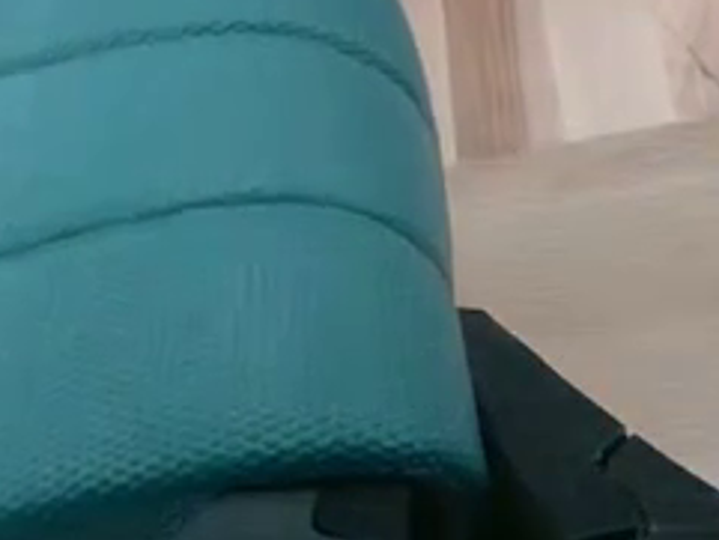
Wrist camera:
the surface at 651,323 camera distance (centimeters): 20
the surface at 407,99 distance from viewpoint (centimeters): 10
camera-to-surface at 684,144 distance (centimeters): 21
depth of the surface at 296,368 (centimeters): 7
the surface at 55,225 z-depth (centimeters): 8
